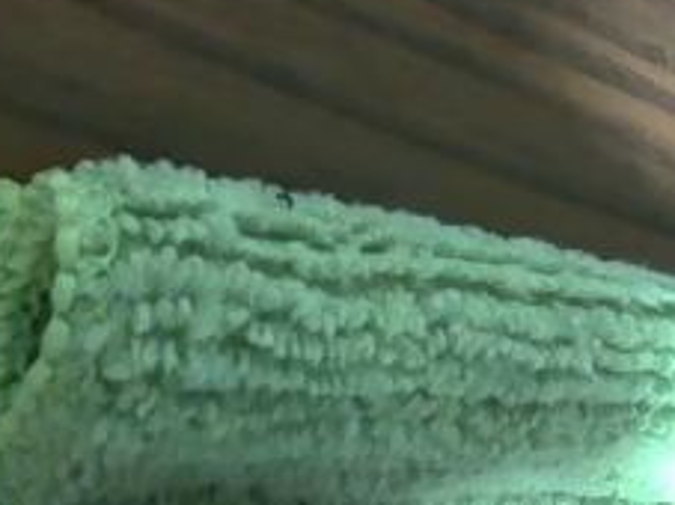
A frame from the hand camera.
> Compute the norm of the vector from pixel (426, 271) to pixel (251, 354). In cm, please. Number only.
2.0
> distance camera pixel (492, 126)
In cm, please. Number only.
10.4
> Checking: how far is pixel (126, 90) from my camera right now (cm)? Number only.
8.1
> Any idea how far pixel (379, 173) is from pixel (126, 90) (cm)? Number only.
2.8
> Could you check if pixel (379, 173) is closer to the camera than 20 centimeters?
yep
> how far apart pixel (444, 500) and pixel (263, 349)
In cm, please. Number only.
2.9
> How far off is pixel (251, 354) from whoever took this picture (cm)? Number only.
8.1
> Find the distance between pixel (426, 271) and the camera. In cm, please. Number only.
9.1
